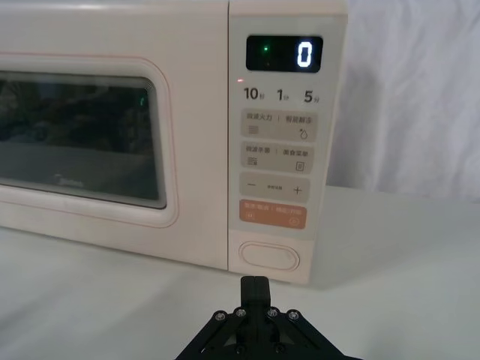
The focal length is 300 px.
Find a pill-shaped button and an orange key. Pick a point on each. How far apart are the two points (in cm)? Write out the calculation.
Pill-shaped button: at (270, 256), depth ≈ 28.4 cm
Orange key: at (273, 214), depth ≈ 26.4 cm
Gap across the image ≈ 4.2 cm
Depth gap = 28.4 - 26.4 = 2.0 cm
Straight-line distance = √(gap across the image² + depth gap²) = √(4.2² + 2.0²) = 4.7 cm
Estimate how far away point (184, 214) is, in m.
0.289
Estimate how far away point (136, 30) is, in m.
0.226
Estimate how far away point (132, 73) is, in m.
0.242
